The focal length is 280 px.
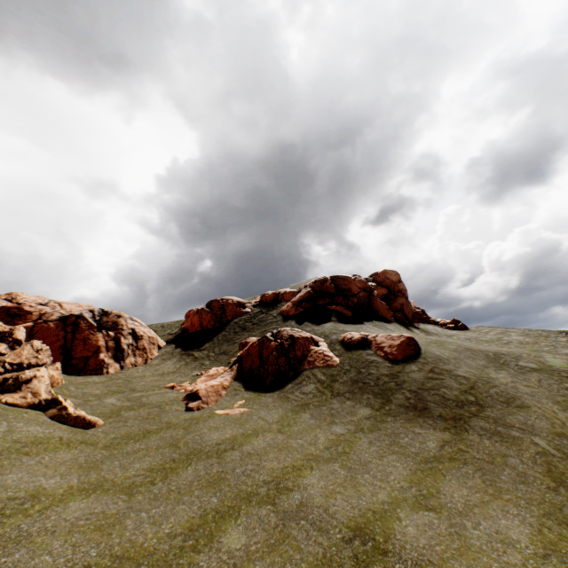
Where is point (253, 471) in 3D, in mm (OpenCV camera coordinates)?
(-1043, 6393, 9672)

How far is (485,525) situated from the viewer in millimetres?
7320

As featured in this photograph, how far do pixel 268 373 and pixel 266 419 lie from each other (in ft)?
15.0

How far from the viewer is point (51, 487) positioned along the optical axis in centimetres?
827

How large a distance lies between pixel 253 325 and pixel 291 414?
14174mm

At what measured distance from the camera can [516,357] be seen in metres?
18.6

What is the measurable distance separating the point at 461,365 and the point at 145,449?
16654 millimetres

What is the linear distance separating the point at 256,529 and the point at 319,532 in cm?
162

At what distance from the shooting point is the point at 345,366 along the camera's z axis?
1761 cm

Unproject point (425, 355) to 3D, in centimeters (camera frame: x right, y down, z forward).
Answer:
(851, 430, 1708)

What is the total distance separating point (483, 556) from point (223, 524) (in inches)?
245

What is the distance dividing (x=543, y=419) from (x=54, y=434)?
19711 mm

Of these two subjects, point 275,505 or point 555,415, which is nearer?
point 275,505

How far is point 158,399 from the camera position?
16359mm

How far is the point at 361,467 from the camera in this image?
9898 millimetres

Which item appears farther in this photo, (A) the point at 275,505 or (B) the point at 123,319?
(B) the point at 123,319

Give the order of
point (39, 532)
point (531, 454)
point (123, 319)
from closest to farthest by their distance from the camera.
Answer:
1. point (39, 532)
2. point (531, 454)
3. point (123, 319)

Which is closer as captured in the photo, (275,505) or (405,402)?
(275,505)

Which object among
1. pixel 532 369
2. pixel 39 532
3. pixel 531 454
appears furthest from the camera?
pixel 532 369

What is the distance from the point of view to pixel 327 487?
28.9 ft

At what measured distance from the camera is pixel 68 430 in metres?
11.6

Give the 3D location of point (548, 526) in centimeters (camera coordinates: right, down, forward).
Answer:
(688, 630, 737)

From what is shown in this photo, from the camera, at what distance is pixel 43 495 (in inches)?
310
